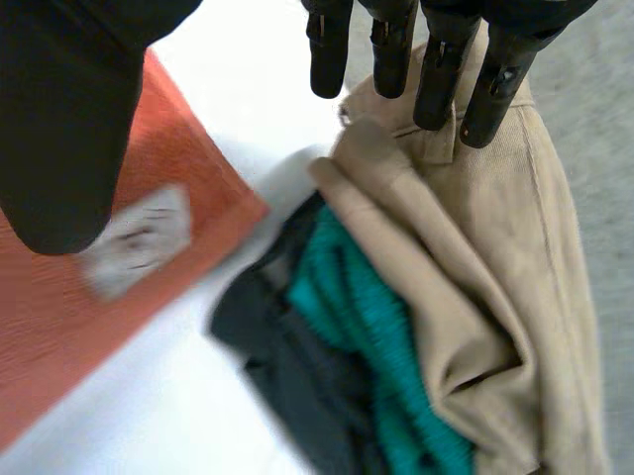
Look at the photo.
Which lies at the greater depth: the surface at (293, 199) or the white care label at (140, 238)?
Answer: the surface at (293, 199)
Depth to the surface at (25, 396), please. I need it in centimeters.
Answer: 13.9 cm
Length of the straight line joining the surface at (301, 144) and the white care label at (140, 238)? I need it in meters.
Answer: 0.225 m
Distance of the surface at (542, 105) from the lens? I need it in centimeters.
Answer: 51.7 cm
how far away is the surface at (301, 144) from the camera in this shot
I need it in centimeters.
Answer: 39.0 cm
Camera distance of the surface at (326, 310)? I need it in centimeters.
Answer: 19.9 cm
